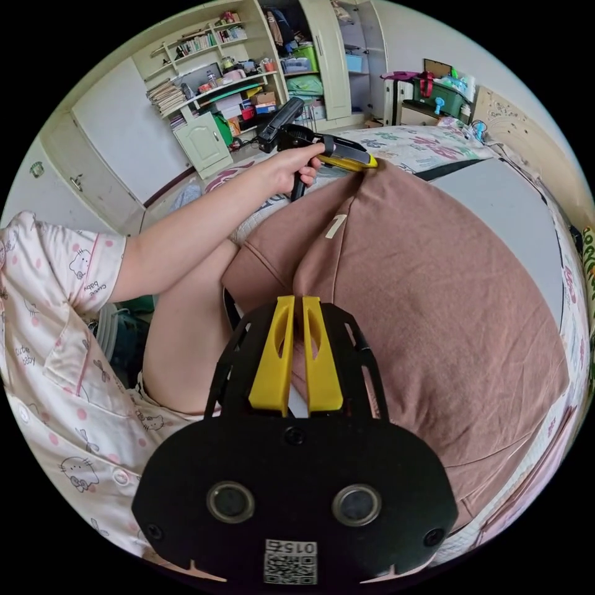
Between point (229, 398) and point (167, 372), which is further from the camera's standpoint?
point (167, 372)

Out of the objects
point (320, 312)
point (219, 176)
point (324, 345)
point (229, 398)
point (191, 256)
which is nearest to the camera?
point (229, 398)

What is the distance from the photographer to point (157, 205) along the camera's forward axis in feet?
5.607

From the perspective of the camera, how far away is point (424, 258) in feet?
0.592

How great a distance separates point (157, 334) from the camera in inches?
8.74

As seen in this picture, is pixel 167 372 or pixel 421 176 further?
pixel 421 176

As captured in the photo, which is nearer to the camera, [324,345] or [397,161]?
[324,345]

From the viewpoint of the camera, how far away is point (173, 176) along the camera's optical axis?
170.7 centimetres

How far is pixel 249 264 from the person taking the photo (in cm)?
23.4

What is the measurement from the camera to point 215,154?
1.364 metres

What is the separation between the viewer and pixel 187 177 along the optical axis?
1.784 metres

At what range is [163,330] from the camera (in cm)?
22.2

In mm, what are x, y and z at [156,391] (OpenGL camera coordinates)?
(-230, -144, -206)

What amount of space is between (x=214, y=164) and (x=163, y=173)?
3.077 ft

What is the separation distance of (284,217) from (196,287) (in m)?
0.175

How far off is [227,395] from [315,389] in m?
0.035

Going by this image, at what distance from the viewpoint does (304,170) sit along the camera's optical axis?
239mm

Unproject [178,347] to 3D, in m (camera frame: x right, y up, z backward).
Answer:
(-0.176, -0.066, -0.218)

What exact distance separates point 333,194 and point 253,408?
325 mm

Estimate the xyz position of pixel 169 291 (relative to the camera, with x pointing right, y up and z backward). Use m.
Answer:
(-0.206, 0.018, -0.235)

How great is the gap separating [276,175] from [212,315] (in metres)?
0.222

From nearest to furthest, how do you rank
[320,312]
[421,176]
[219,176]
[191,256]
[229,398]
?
1. [229,398]
2. [320,312]
3. [191,256]
4. [421,176]
5. [219,176]

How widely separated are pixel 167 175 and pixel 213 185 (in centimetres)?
247.9
